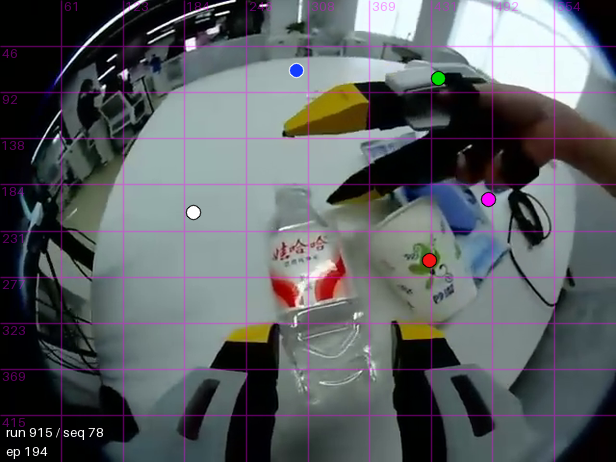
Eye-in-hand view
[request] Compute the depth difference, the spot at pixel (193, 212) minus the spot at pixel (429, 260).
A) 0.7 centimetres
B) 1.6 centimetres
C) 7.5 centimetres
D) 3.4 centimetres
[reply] C)
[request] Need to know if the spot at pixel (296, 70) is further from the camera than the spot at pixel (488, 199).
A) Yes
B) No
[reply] A)
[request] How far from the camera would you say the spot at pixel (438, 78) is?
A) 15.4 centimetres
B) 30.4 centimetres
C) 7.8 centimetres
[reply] C)
